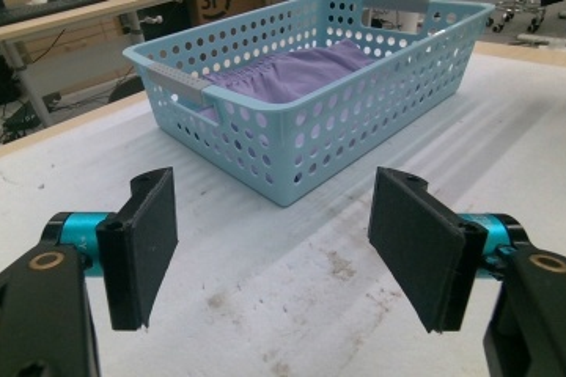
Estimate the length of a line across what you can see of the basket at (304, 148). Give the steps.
Physical span ≈ 30.1 cm
Edge pixels: (174, 136), (472, 48)
Apparent span = √((472 − 174)² + (136 − 48)²) = 311 px
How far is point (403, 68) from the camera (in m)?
0.26
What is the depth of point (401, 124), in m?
0.31
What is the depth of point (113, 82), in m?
2.38
